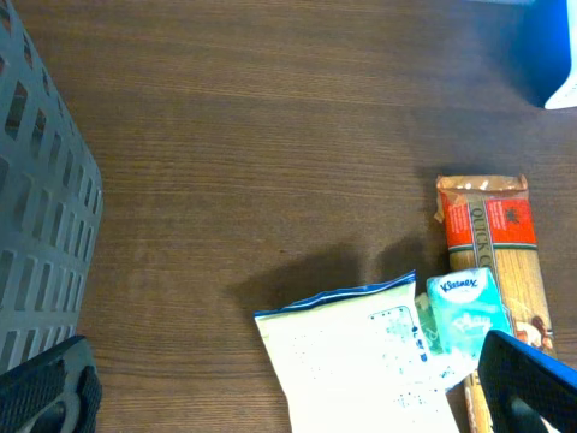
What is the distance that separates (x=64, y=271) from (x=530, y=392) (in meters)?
0.294

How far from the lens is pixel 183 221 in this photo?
14.37 inches

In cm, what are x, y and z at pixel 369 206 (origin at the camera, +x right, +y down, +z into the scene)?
(8.0, -1.0, 38.5)

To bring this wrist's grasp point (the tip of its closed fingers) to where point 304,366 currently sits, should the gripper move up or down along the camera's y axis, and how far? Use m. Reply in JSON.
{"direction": "down", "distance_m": 0.086}

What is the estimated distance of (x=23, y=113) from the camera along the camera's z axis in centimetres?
19.9

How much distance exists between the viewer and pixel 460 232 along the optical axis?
1.190 ft

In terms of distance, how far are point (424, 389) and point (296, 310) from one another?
0.120 m

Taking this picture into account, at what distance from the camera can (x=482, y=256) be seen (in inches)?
13.83

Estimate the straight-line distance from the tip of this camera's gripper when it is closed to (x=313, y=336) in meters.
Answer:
0.228

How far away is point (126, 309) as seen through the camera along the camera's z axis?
0.340m

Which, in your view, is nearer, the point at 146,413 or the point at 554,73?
the point at 146,413

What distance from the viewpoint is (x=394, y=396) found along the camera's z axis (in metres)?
0.306

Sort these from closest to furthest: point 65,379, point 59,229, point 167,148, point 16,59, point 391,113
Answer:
point 65,379 < point 16,59 < point 59,229 < point 167,148 < point 391,113

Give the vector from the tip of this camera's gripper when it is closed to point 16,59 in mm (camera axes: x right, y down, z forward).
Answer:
(-131, -110, 92)

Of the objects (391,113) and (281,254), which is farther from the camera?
(391,113)

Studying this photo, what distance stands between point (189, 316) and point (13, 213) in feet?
0.581

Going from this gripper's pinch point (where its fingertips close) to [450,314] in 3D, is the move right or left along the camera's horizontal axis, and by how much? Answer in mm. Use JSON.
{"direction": "right", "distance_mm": 132}

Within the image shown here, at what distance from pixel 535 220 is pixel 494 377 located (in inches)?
14.62

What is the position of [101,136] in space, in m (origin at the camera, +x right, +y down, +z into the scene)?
(-0.182, -0.078, 0.380)

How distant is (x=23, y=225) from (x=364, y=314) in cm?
24.1

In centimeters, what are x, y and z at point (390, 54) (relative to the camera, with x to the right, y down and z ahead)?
(11.4, -18.1, 43.5)

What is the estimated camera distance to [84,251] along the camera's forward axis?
1.062 ft

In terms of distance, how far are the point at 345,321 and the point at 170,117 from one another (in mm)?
259

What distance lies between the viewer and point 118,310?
339 millimetres

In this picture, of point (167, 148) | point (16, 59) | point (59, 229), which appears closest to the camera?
point (16, 59)

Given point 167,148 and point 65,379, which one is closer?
point 65,379

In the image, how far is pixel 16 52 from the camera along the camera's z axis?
0.611 feet
